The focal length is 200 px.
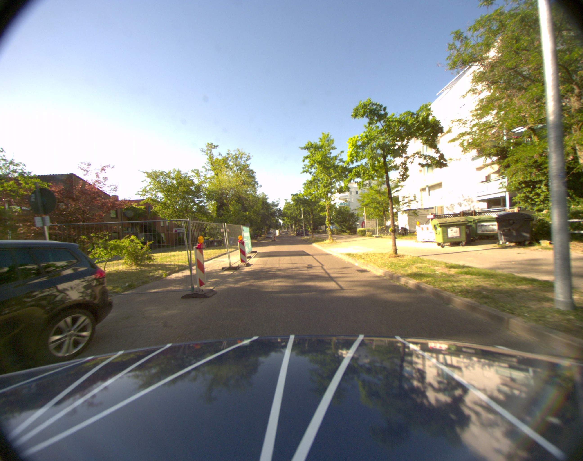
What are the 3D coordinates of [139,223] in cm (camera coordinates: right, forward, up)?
(-2442, 3266, 148)

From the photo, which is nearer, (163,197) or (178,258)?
(178,258)

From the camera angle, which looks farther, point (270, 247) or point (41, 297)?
point (270, 247)

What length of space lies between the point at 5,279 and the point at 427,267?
9.02 meters

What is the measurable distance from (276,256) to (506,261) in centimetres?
1022

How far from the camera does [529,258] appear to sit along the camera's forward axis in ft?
22.9

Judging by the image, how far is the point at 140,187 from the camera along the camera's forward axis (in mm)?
23816

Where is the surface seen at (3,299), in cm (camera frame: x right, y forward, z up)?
(-317, 224, -73)

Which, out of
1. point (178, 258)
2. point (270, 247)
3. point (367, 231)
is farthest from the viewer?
point (367, 231)

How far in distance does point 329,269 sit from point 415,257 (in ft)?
13.4

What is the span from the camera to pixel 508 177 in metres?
9.91

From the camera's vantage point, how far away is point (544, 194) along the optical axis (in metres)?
10.6

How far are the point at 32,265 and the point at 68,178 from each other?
89.7 feet

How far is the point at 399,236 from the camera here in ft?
64.0

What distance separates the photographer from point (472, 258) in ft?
25.2

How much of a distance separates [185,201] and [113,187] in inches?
642

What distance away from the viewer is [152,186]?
21.8 m

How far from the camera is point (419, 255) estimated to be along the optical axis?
30.5 feet

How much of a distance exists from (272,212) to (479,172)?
49232 mm

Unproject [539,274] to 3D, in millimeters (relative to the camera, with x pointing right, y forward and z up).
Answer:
(6288, 5204, -1070)

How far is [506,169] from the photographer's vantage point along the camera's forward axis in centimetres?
1139

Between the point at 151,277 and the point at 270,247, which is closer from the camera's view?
the point at 151,277

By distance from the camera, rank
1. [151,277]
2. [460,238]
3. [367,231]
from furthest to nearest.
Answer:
[367,231], [460,238], [151,277]
